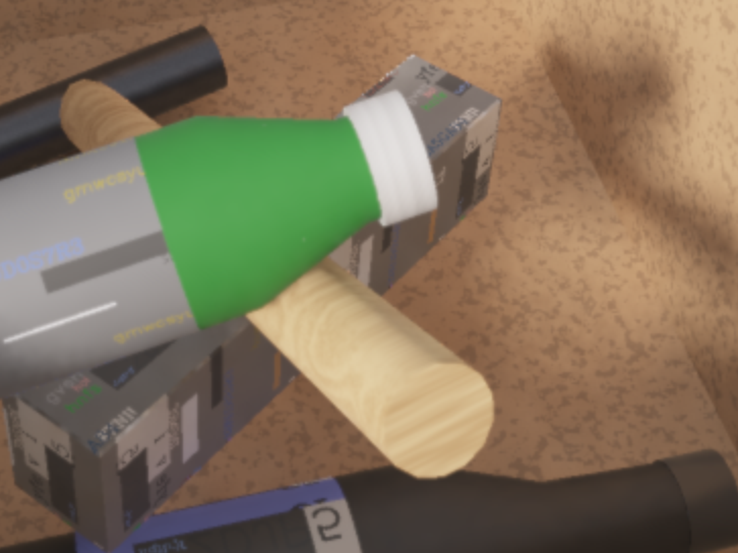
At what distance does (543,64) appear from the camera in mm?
624

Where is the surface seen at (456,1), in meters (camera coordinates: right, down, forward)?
(0.038, -0.120, 0.650)

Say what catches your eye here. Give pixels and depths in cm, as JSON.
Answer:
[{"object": "hammer", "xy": [303, 320], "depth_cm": 34.3}, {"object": "bottle", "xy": [66, 267], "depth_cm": 32.8}]

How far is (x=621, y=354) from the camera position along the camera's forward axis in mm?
534

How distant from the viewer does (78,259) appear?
1.076 ft

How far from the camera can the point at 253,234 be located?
33.4cm

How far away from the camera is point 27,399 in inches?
15.40

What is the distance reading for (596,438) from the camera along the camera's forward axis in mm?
513

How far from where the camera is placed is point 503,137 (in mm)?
599

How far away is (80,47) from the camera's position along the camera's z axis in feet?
2.04

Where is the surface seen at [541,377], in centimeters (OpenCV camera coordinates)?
(6.0, 3.5, 52.7)
